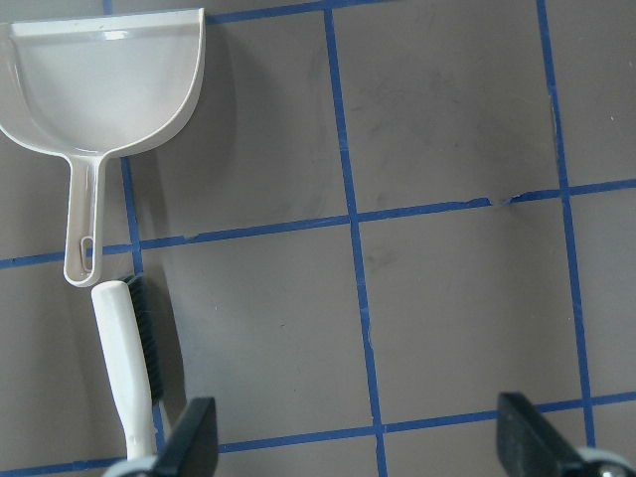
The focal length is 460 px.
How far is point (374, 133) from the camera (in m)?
0.512
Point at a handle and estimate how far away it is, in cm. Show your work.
Location: (82, 267)
Opposite edges: (82, 286), (86, 157)
Span in pixels = √((86 − 82)² + (286 − 157)²) = 129 px
Real span ≈ 12.9 cm
Distance from the camera = focal length × real span ÷ span in pixels = 460 × 12.9 ÷ 129 = 46.0 cm
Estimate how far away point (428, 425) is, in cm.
52.0
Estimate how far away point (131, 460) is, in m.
0.457
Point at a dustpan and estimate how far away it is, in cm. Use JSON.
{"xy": [95, 89], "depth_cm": 51.0}
